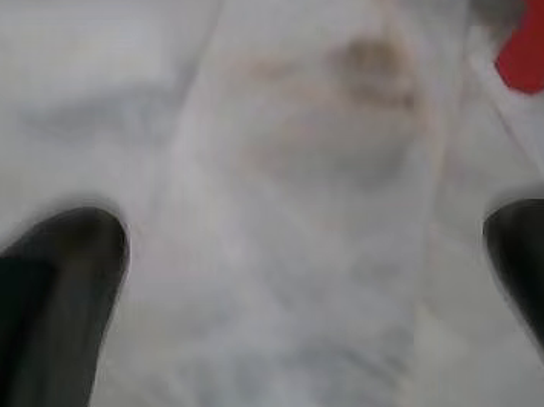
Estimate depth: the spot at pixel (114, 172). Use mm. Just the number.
706
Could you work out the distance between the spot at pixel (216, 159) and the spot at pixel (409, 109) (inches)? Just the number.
9.6
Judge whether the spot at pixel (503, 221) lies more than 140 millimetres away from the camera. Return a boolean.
false
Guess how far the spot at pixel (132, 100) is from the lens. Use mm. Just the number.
739
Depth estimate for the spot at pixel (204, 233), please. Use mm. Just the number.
692
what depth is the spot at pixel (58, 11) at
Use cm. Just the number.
78.0
